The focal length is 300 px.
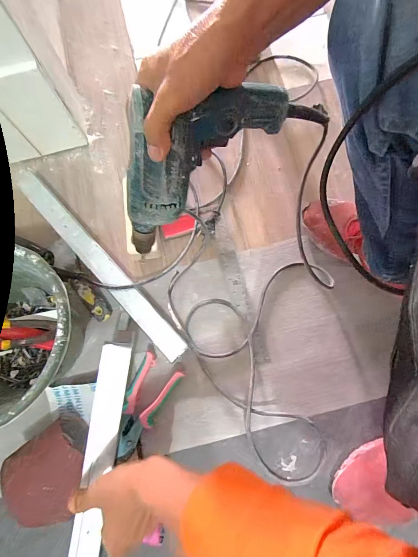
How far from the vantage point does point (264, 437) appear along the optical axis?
0.50 meters

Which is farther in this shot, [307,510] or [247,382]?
[247,382]

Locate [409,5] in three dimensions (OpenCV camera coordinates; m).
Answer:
(0.117, -0.159, 0.175)

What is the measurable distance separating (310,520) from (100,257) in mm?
464

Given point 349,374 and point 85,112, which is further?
point 85,112

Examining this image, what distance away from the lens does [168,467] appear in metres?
0.33

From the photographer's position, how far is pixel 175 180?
339mm

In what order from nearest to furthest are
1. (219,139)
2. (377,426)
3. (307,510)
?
(307,510) < (219,139) < (377,426)

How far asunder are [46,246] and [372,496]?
0.68 metres

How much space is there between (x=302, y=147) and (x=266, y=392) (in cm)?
46.6

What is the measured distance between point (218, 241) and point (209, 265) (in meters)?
0.05

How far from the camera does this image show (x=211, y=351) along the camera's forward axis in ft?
1.72

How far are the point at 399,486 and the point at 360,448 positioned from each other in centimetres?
36.5

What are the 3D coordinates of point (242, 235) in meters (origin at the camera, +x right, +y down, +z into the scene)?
(0.063, -0.082, 0.575)

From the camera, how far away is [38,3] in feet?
2.35

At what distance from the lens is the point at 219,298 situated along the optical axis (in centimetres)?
54.5

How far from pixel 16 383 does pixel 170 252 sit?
1.110 feet

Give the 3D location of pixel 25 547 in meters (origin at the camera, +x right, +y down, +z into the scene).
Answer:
(-0.281, 0.411, 0.459)

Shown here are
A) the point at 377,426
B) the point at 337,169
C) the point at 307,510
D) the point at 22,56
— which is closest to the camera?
the point at 307,510

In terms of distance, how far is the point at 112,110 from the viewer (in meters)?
0.64

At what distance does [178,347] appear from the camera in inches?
19.61

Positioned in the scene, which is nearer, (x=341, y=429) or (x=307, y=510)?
(x=307, y=510)

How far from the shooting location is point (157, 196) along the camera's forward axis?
0.35 m
